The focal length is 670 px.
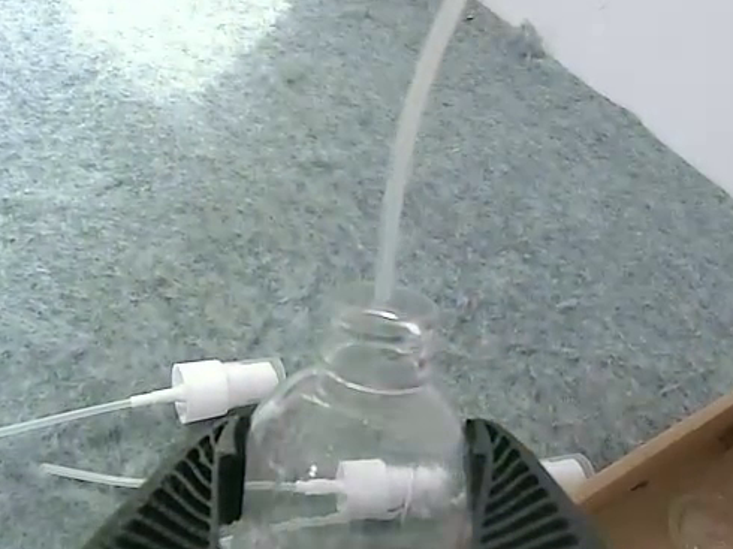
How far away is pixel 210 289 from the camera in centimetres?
29.8

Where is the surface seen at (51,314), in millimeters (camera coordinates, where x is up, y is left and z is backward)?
(-17, 128, -278)

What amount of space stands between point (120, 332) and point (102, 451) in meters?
0.052

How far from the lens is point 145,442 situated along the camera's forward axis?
0.249 meters

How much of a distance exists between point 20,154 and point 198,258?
10.2 cm

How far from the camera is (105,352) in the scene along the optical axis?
0.272 metres

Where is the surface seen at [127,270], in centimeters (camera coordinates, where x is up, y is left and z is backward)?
(0.2, 10.4, -29.8)

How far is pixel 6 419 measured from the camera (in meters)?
0.248

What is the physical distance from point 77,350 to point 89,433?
0.121 feet

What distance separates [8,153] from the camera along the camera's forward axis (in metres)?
0.327

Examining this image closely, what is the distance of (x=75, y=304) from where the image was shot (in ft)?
0.927

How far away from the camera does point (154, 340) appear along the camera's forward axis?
0.914 ft

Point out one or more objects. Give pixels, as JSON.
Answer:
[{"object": "thin dip tube", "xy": [407, 136]}, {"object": "clear open bottle", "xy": [349, 537]}]

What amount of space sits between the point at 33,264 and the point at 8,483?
3.81 inches

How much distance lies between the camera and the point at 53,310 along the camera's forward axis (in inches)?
10.99
